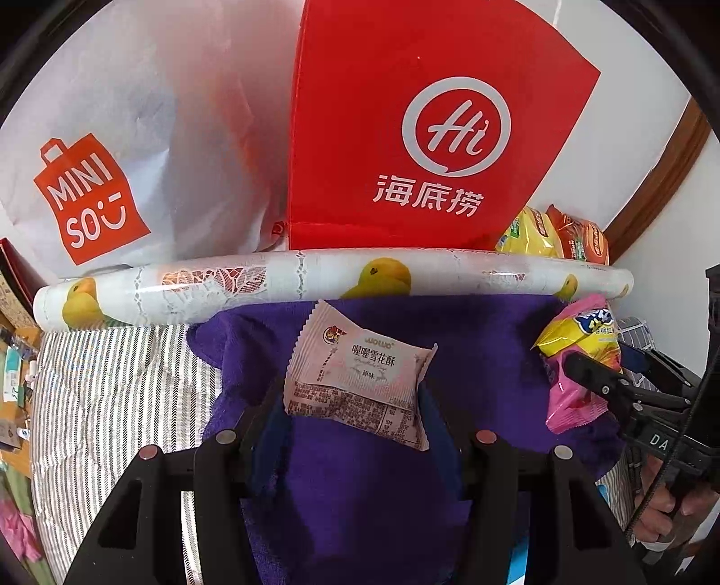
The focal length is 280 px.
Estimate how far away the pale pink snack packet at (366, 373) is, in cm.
12.0
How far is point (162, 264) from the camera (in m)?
0.161
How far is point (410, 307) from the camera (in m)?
0.214
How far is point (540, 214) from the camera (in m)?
0.321
